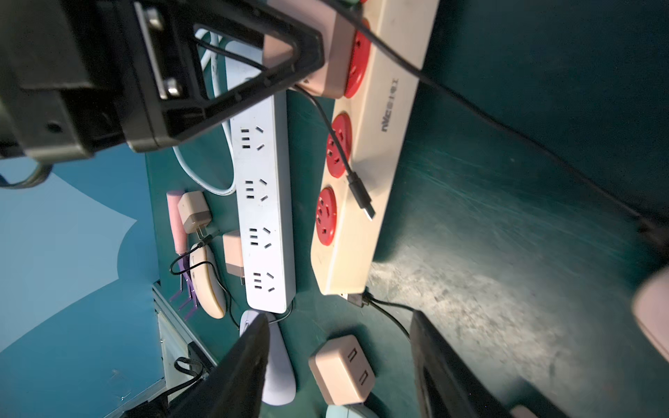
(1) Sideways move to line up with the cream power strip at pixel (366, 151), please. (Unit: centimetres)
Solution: 1.1 cm right
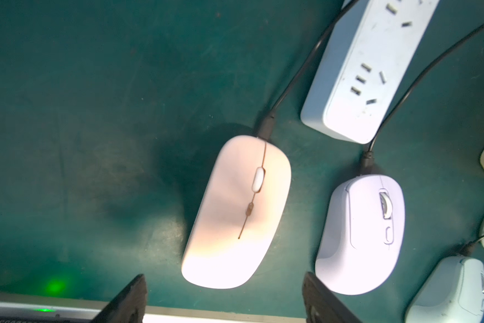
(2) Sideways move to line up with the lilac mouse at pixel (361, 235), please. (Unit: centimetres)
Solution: 10.4 cm right
